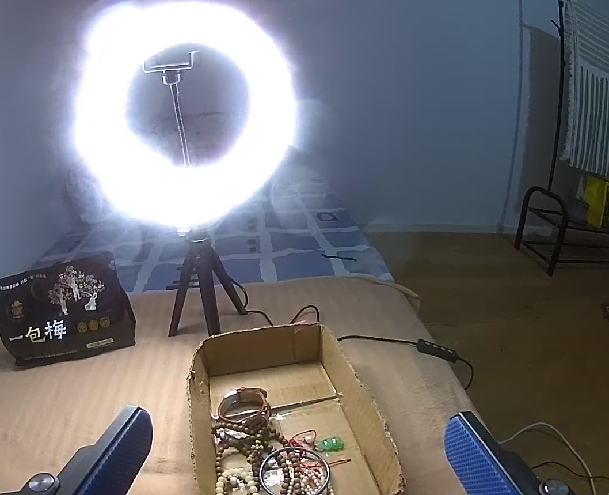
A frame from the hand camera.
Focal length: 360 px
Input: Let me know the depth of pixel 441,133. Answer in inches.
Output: 68.6 inches
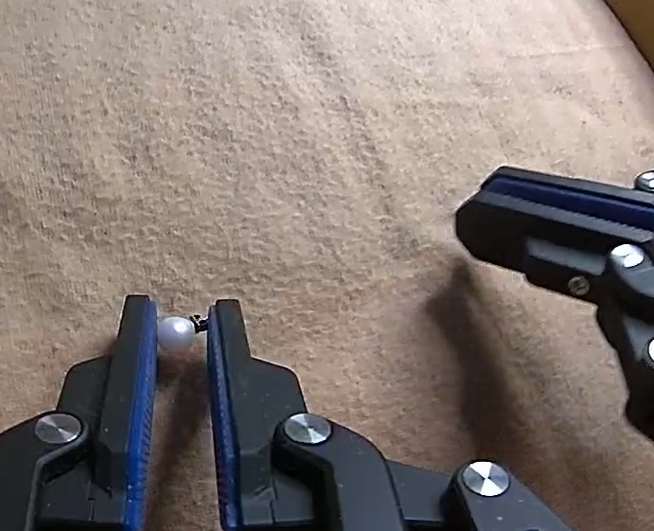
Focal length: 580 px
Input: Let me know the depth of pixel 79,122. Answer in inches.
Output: 5.3 inches
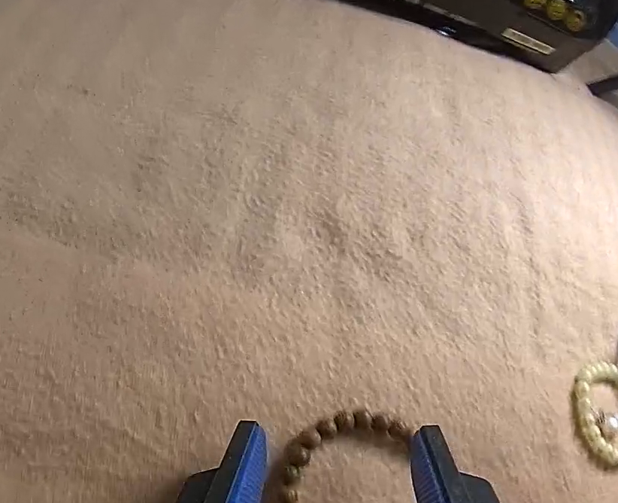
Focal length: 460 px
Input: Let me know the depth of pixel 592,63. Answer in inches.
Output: 14.2 inches
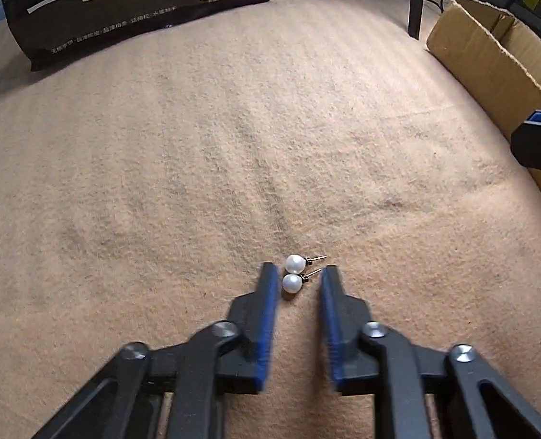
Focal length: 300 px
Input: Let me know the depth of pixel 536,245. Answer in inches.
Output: 5.7 inches
